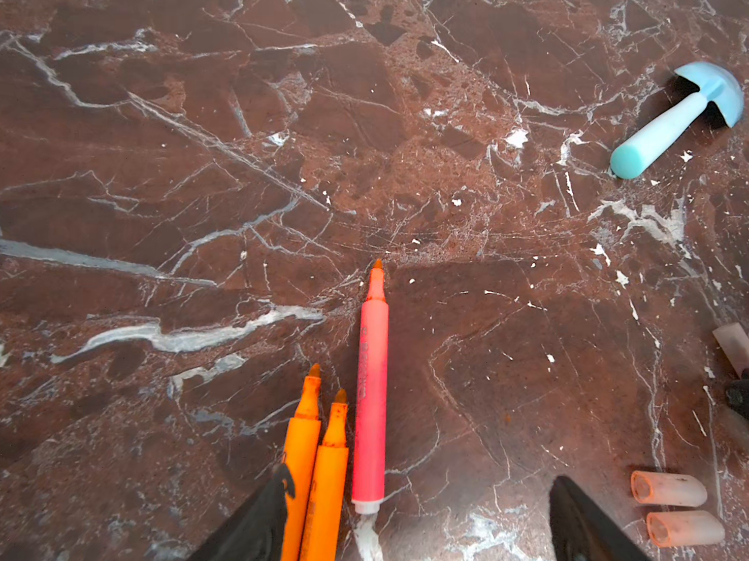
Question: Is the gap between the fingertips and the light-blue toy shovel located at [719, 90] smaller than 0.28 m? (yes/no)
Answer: no

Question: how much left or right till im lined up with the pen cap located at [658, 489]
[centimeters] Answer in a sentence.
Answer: The arm's lateral step to align the jaws with the pen cap located at [658, 489] is 13.5 cm right.

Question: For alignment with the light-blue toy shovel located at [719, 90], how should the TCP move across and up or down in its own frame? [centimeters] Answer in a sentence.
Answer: To center the light-blue toy shovel located at [719, 90] on the tool axis, the gripper moves 26.5 cm right and 11.0 cm up.

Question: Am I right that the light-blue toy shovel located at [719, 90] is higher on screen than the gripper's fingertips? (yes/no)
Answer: Yes.

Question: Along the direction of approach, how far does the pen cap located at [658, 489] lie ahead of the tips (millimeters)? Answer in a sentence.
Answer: Looking down the gripper's axis, the fingertips are behind the pen cap located at [658, 489] by 63 mm.

